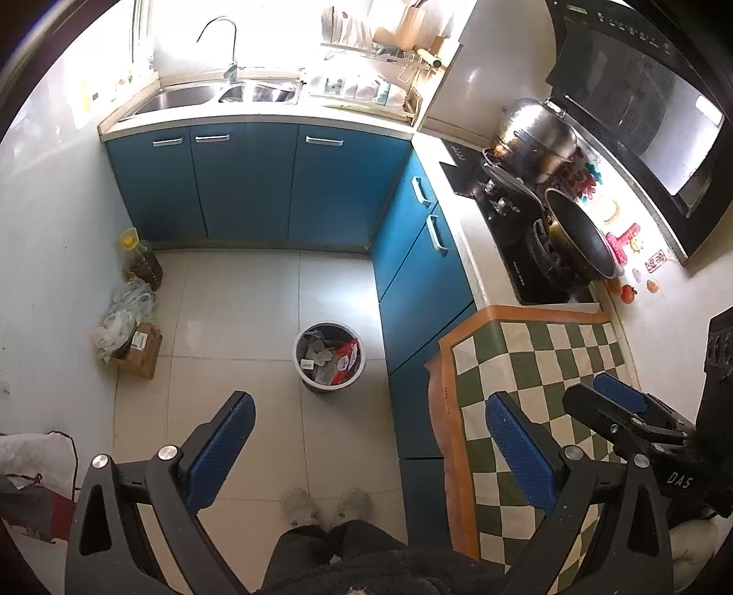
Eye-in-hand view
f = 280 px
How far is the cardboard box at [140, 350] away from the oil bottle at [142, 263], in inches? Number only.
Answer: 16.0
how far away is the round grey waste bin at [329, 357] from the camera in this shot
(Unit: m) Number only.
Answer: 1.057
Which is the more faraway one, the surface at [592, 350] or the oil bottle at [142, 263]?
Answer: oil bottle at [142, 263]
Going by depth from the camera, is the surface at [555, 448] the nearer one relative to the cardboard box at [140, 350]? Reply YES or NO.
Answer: YES
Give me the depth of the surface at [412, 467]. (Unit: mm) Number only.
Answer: 849
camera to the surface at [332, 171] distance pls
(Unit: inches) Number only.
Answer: 38.9
